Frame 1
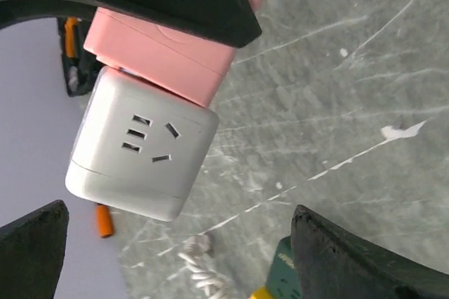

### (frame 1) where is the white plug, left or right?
left

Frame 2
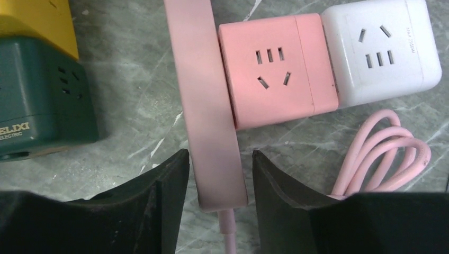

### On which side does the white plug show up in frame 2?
right

